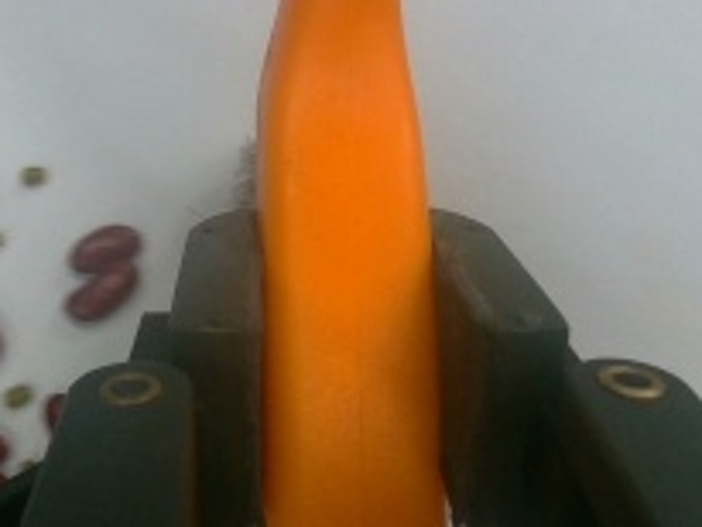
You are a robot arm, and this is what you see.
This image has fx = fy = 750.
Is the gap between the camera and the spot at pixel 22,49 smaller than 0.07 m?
No.
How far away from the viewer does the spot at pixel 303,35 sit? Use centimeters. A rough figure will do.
Roughly 8 cm.
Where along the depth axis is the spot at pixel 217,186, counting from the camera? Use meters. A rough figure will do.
Roughly 0.17 m.
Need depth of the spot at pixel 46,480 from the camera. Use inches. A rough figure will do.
Roughly 2 in.
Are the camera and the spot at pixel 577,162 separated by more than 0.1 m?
Yes.
